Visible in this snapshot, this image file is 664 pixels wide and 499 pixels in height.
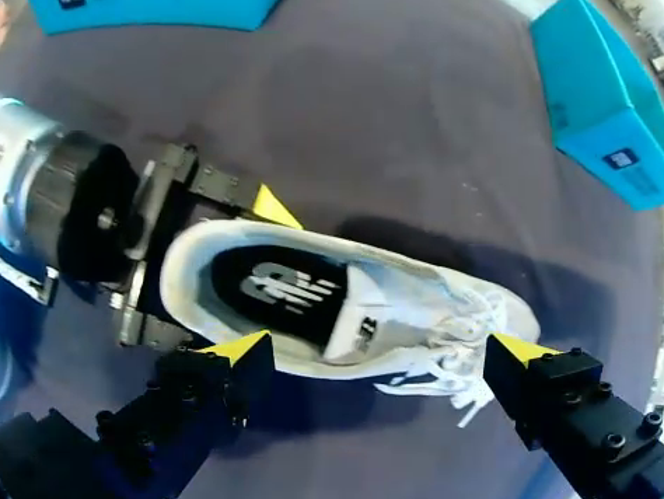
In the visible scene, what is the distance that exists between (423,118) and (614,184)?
0.397m

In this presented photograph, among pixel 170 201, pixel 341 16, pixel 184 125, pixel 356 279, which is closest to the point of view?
pixel 356 279

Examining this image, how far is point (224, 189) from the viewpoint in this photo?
0.182m

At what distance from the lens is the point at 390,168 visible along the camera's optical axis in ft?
0.820

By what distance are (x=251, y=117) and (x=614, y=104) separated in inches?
16.00

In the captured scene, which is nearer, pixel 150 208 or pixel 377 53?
pixel 150 208

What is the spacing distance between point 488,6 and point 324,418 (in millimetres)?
621

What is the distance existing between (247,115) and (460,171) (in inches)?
8.22

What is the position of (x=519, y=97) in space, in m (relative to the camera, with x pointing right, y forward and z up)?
(0.246, 0.300, 0.206)

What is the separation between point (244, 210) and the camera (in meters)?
0.187

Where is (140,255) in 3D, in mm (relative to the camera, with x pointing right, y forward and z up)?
(-114, 148, -6)

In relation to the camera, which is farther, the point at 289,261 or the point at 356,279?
the point at 289,261

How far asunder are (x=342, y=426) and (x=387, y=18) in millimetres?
431

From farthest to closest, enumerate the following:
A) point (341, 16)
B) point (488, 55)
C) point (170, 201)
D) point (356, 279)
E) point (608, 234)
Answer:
point (608, 234)
point (488, 55)
point (341, 16)
point (170, 201)
point (356, 279)

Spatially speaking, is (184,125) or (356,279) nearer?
(356,279)

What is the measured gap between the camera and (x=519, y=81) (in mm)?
306

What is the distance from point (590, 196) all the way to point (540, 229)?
16.4 centimetres

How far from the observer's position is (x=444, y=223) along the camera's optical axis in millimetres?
256

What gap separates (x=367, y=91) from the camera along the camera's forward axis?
0.253m

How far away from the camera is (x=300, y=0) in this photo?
248mm

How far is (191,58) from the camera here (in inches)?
8.64

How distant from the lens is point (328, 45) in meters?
0.249

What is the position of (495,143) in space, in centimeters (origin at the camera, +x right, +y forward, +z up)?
(18.1, 28.0, 11.9)
